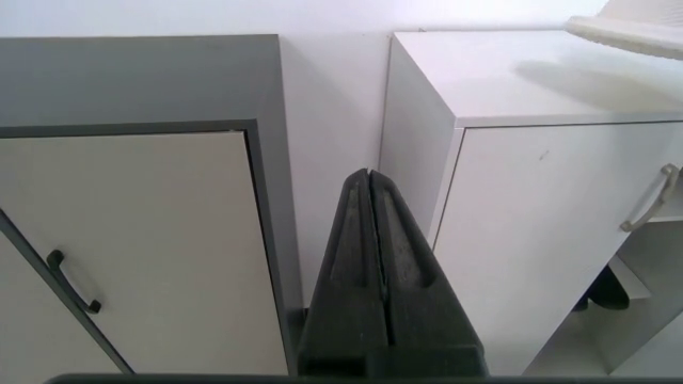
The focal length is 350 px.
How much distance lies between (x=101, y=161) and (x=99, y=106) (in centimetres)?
7.2

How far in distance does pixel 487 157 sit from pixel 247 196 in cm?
24.6

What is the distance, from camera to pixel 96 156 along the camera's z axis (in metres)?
0.318

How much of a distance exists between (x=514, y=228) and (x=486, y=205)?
5.8 cm

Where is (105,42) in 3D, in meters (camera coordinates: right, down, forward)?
(-0.350, -0.231, 0.511)

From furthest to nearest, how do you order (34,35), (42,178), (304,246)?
(304,246), (34,35), (42,178)

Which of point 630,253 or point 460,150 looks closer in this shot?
point 460,150

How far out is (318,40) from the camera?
1.741 ft

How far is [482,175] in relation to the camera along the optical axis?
35.8 cm

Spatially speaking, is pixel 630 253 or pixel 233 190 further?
pixel 630 253

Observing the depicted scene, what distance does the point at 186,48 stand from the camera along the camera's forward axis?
0.483 metres

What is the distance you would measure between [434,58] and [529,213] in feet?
0.738

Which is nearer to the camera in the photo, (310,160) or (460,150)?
(460,150)

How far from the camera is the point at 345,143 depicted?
25.21 inches

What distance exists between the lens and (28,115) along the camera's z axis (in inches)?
13.22

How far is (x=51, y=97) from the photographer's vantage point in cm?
36.1

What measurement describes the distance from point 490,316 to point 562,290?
0.106m

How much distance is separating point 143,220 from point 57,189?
0.266ft

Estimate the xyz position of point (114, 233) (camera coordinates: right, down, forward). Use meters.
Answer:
(-0.245, 0.039, 0.374)

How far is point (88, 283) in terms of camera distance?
419mm

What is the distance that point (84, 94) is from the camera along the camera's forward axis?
0.365 m

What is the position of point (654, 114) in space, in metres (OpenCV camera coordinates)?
(0.317, -0.084, 0.348)

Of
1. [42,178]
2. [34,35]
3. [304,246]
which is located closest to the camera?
[42,178]
